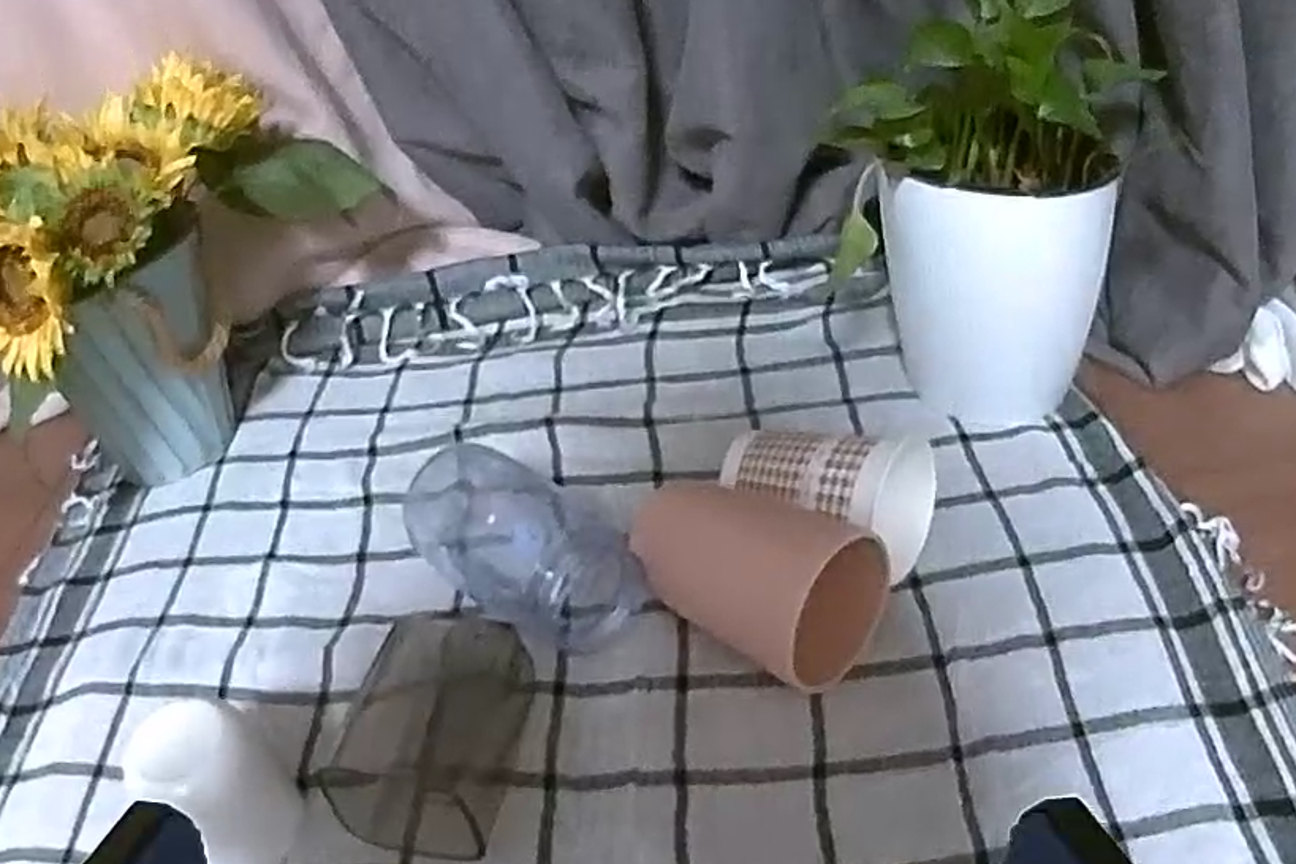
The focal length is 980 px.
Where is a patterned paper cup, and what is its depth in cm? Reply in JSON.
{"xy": [866, 480], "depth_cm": 43.7}
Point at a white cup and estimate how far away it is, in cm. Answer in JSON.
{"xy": [197, 758], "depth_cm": 36.7}
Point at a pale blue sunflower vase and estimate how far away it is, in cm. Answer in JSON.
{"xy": [144, 366], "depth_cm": 58.1}
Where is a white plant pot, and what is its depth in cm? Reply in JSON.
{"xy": [997, 280], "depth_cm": 48.2}
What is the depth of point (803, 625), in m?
0.419
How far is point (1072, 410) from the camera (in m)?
0.547
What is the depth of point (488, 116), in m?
0.621
